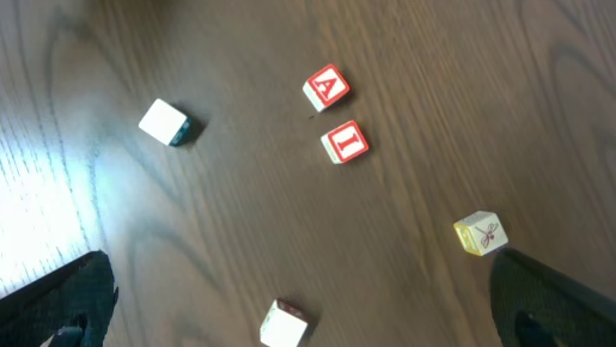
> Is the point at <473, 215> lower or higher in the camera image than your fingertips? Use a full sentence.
The point at <473, 215> is higher in the camera image.
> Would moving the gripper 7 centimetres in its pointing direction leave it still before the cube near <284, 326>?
yes
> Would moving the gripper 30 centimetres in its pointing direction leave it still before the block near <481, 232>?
no
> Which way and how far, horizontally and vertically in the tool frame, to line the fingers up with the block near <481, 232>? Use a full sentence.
Aligning the claw with the block near <481, 232> in the gripper frame takes 17.0 centimetres right and 15.5 centimetres down.
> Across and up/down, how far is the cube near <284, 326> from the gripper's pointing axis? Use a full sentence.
The in-plane displacement from the gripper axis to the cube near <284, 326> amounts to 1.1 centimetres left and 20.9 centimetres down.
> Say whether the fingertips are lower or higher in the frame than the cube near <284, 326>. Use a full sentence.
In the frame, the fingertips appear higher than the cube near <284, 326>.
